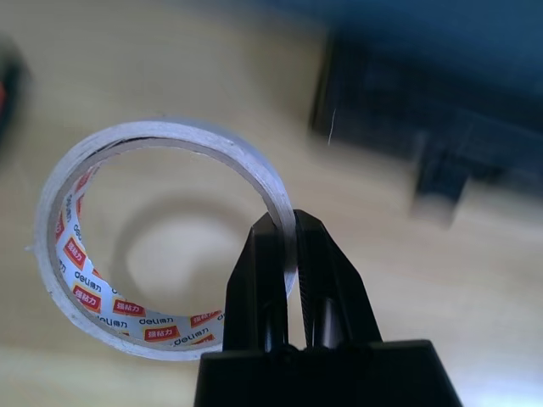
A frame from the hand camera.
Give me the range from the camera to the whitish tape roll at pixel (76, 279). Round it. About 5 in.
The spot at (170, 209) or the spot at (190, 133), which one's closer? The spot at (190, 133).
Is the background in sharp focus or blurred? Blurred
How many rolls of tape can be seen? One
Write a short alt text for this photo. A black gripper holds the rim of a roll of tape above a pale, blurry surface.
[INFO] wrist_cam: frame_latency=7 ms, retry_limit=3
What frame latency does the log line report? 7 ms
